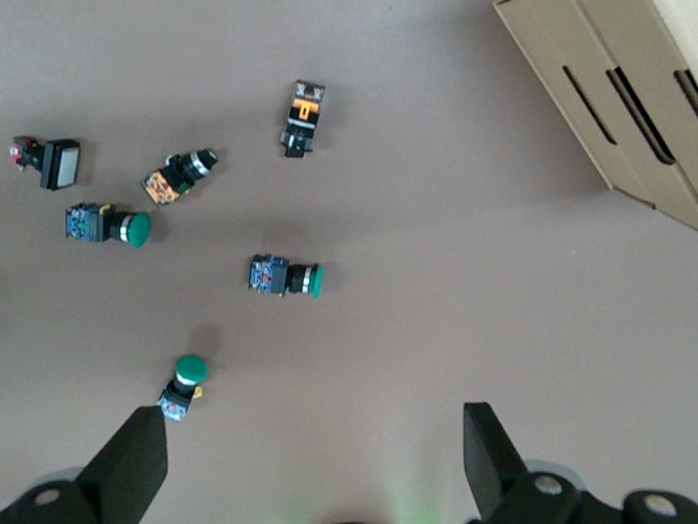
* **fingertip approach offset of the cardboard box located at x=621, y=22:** 6.4 inches
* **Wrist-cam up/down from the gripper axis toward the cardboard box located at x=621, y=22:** Up
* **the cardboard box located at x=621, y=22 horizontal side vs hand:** Right
